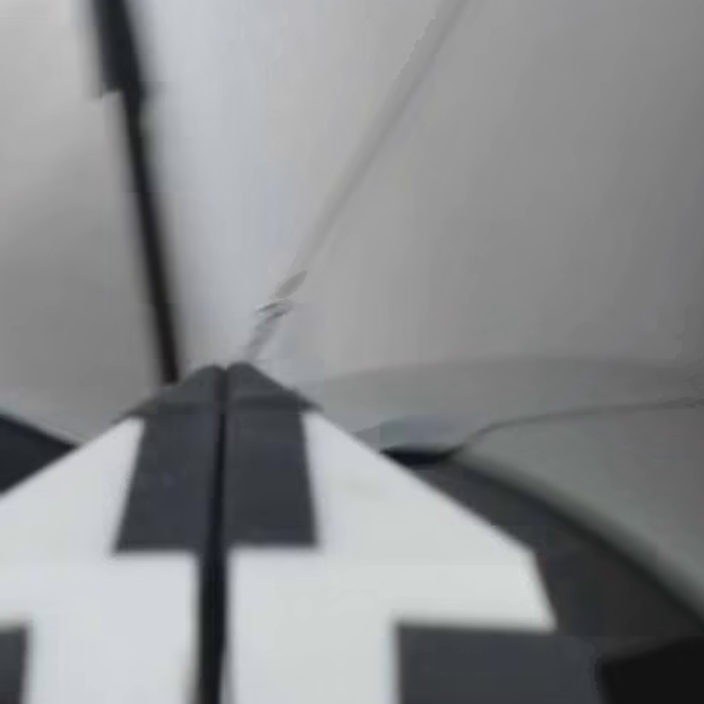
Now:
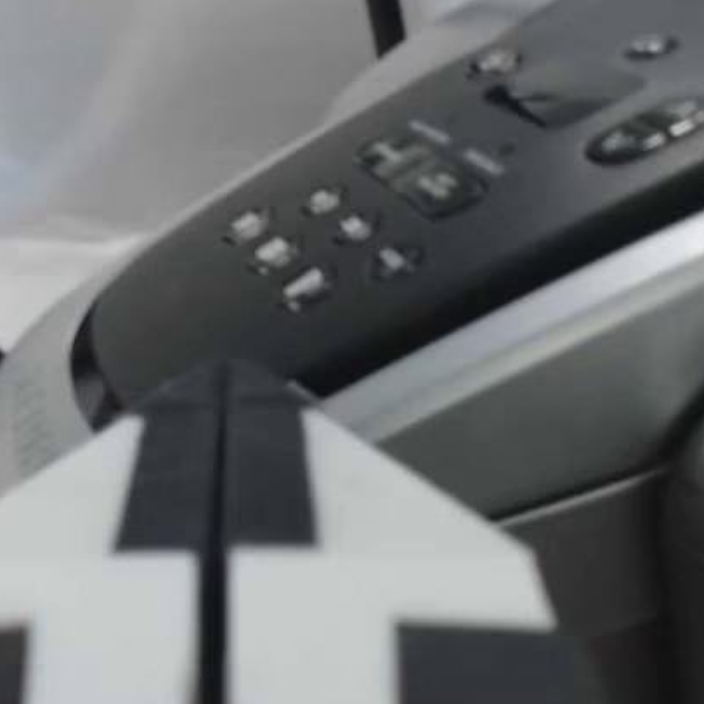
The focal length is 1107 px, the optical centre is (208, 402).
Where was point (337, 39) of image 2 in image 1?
[122, 305]
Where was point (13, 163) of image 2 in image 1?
out of view
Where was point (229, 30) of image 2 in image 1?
[20, 280]
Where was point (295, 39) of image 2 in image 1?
[82, 298]
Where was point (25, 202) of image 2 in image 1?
out of view
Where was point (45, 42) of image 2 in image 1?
out of view
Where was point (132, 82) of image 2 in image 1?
out of view
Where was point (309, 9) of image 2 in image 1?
[98, 274]
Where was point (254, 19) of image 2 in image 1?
[44, 274]
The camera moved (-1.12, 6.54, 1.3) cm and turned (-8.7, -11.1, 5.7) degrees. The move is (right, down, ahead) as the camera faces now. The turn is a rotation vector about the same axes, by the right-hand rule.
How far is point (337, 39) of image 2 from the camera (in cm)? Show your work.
Match in image 1: (122, 305)
Lens distortion: small
Without the rotation = (122, 305) rotated by (8.7, 11.1, -5.7) degrees = (320, 130)
Parallax in y = 130 − 39 = 91 px
Pixels from centre = 130 − 402 = -272 px
Depth = (focal length × move down − pixels from centre × move ahead) / parallax = (1107 × 6.54 − (-272) × 1.3) / 91 = (7239.78 − (-353.6)) / 91 = 7593.38 / 91 = 83.4 cm
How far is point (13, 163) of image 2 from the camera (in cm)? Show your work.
Match in image 1: out of view, so can't triangulate
Estimated depth ≈ 101.0 cm
